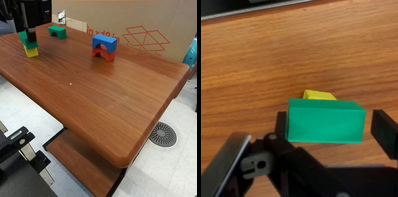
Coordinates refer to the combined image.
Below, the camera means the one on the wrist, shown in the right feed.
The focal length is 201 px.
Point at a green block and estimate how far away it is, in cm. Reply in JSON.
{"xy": [325, 124], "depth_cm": 15.2}
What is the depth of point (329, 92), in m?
0.21
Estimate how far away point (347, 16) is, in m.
0.20
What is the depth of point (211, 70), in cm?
20.5
